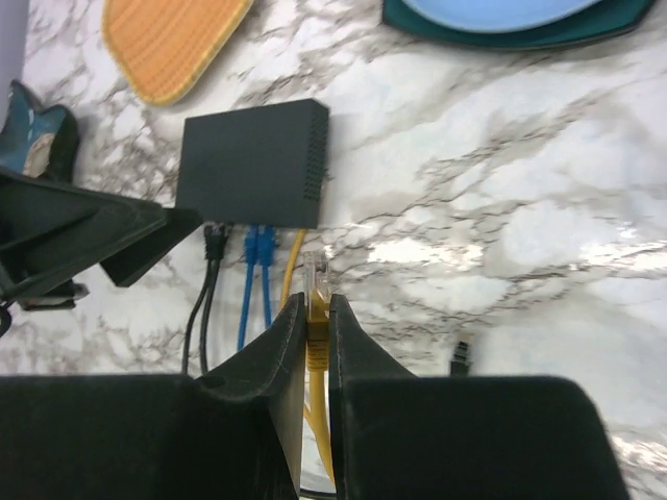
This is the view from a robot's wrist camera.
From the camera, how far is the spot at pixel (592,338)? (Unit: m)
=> The camera is 0.249 meters from the spot at pixel (592,338).
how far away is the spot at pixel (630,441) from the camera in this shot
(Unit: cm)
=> I'd estimate 3.0 centimeters.
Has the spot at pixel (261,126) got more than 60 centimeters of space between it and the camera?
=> no
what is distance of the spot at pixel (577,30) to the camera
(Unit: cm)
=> It's about 24.4 centimeters away.
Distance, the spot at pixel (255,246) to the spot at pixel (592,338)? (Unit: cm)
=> About 25.3 centimeters apart.
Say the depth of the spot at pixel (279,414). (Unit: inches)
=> 3.2 inches, roughly.
